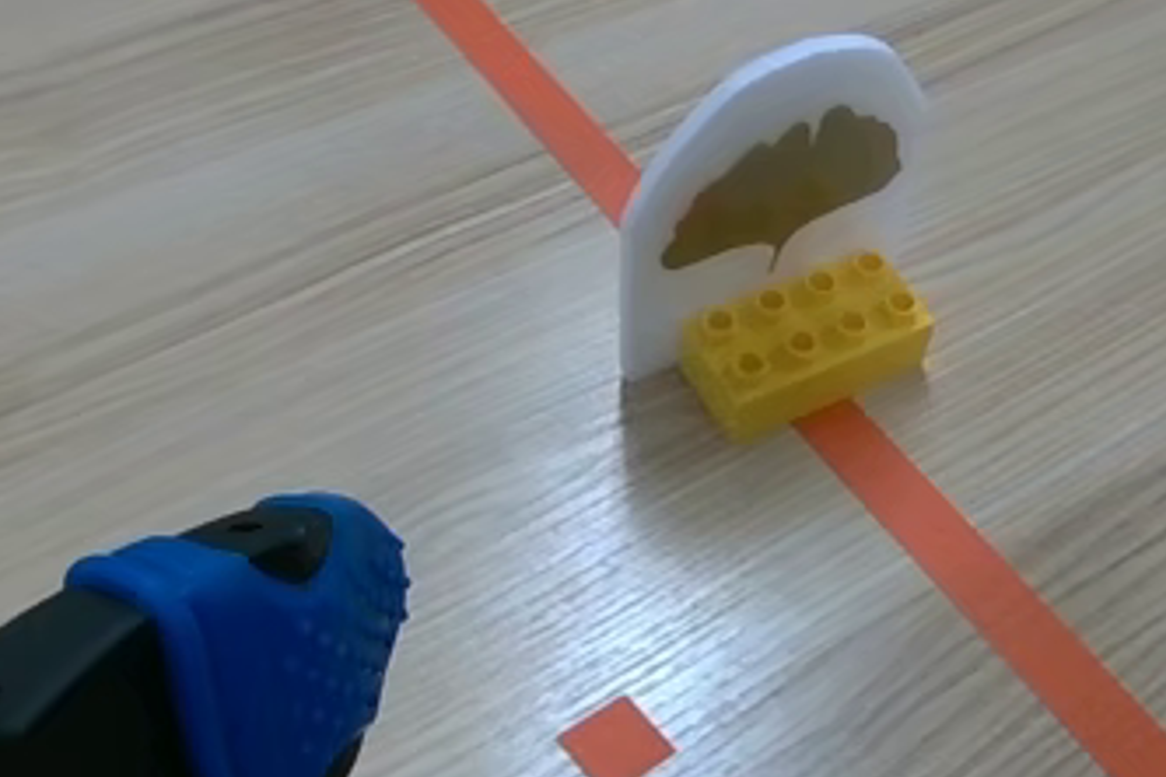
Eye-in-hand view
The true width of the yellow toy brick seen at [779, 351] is 3.5 cm.
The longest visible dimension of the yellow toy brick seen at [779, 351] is 6.8 cm.
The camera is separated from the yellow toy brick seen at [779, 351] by 37.3 cm.
